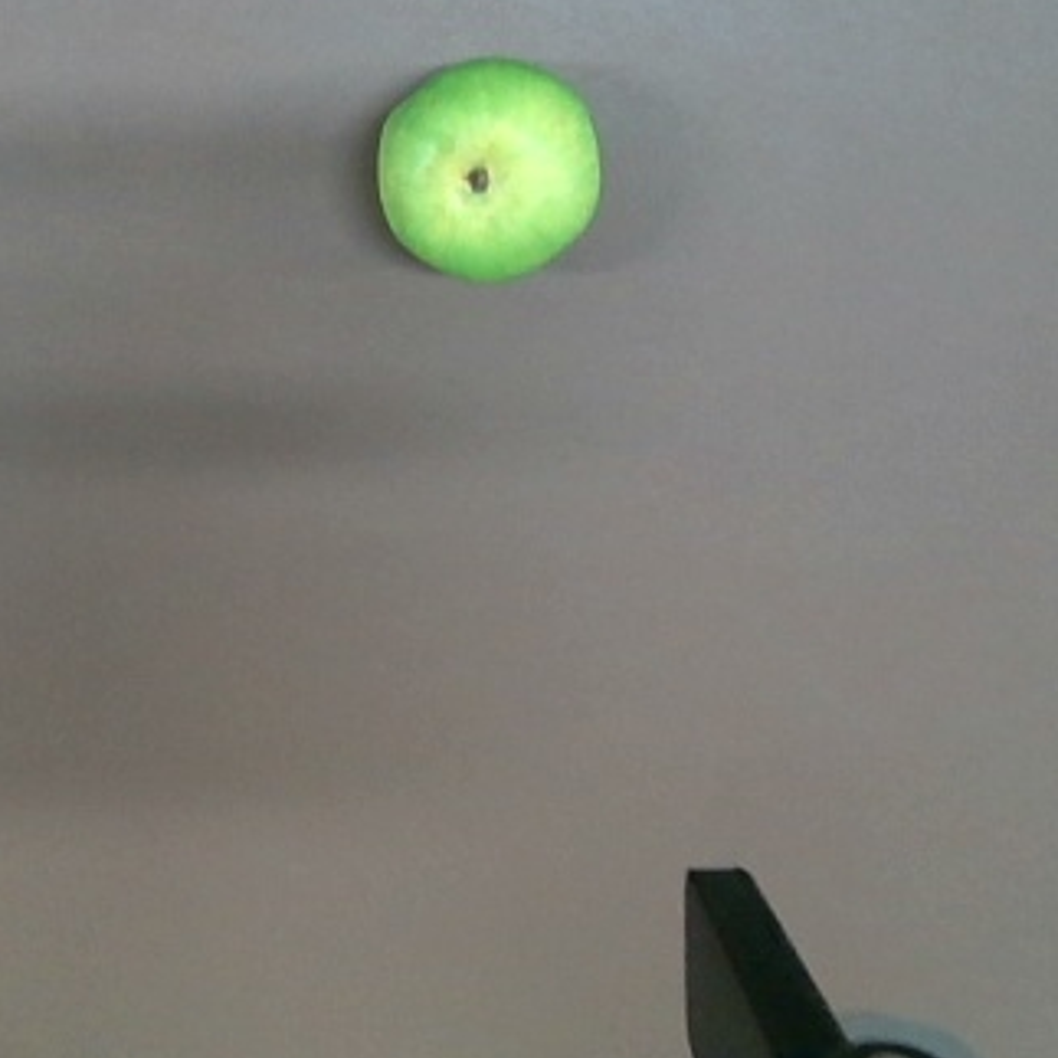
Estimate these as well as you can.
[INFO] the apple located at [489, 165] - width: 0.074 meters.
